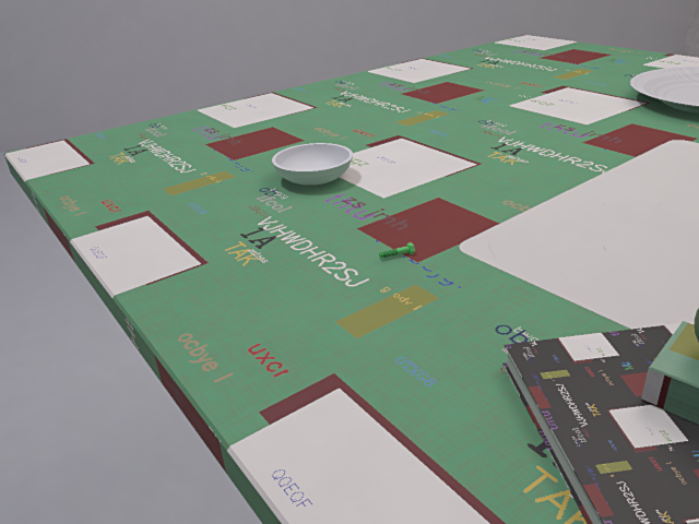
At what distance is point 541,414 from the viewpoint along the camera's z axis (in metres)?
0.313

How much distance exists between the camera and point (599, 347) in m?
0.347

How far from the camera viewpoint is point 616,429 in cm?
29.3

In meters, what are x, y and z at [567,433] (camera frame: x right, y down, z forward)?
(0.104, 0.082, 0.292)

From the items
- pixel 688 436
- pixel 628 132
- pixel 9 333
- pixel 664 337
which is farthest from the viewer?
pixel 9 333

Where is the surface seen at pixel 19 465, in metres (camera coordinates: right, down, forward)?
(-0.786, 0.485, 1.460)

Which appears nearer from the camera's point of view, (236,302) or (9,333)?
(236,302)

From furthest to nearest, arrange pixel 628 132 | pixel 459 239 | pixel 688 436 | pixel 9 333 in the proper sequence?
pixel 9 333 → pixel 628 132 → pixel 459 239 → pixel 688 436

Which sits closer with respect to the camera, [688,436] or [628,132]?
[688,436]

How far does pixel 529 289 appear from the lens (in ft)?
1.408

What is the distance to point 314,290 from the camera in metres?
0.444

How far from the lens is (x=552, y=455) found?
298mm

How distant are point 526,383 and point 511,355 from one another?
2.4 centimetres

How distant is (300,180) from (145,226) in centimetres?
15.1

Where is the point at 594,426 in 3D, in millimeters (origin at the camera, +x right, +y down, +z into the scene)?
(118, 79, 295)

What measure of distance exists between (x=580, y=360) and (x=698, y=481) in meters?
0.087

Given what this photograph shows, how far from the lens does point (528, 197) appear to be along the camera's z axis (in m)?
0.564

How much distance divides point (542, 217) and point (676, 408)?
253 millimetres

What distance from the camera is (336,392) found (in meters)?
0.349

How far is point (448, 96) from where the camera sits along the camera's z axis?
0.876 meters

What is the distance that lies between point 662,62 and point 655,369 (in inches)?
33.49

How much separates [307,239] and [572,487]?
297mm
